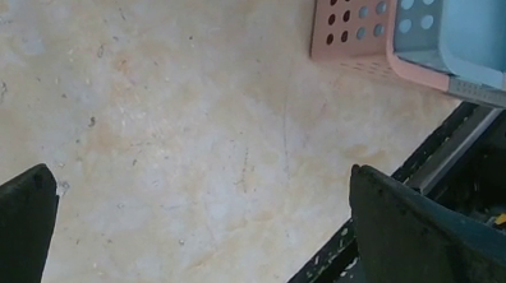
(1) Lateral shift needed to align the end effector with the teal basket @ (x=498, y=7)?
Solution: Right 0.269 m.
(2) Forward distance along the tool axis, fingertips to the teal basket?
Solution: 0.289 m.
